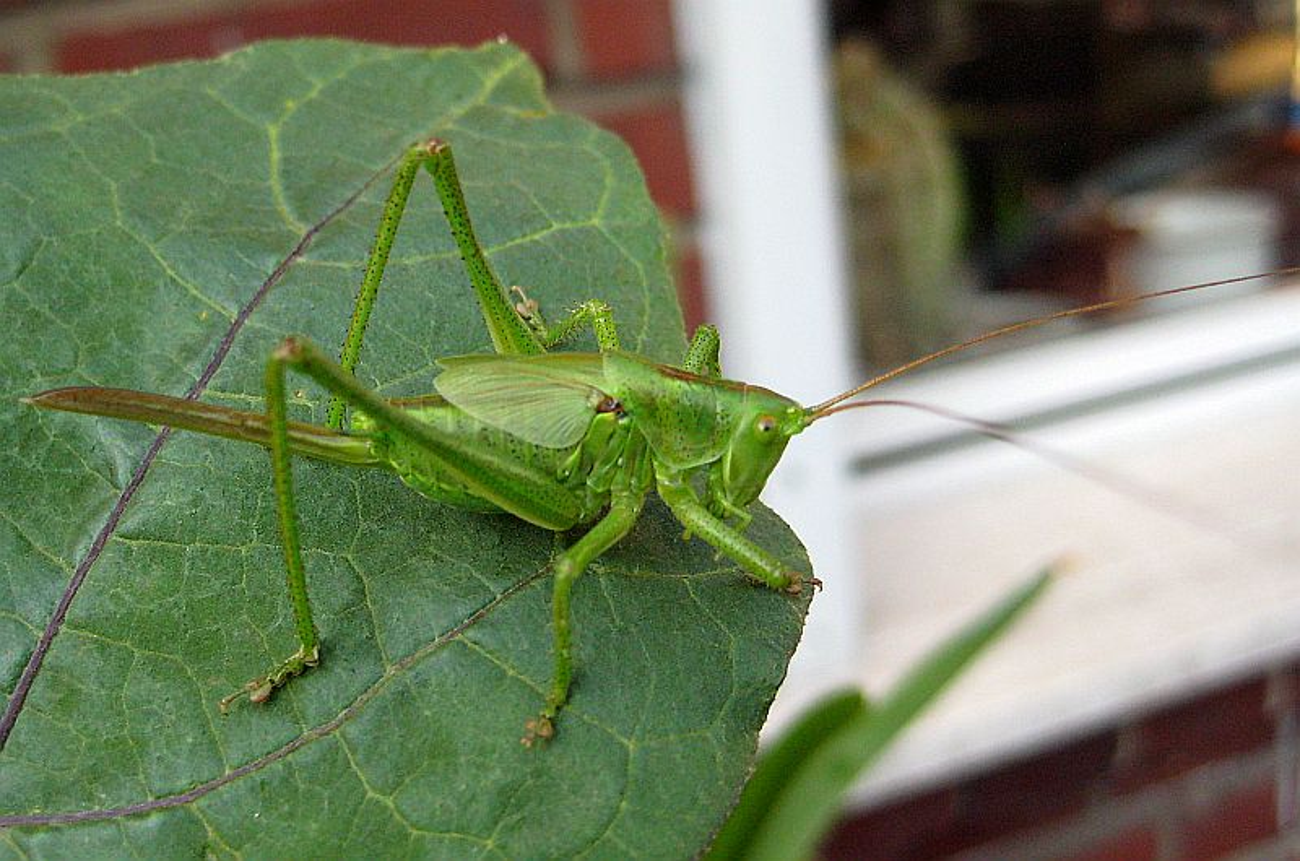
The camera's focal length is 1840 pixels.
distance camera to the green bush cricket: 13 centimetres.
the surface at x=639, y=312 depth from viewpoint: 11 centimetres.
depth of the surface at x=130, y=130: 10 centimetres.
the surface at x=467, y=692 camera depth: 9 centimetres.
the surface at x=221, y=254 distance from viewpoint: 10 centimetres.
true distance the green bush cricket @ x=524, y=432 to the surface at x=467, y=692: 4 centimetres.
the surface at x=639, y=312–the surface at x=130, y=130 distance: 3 centimetres.
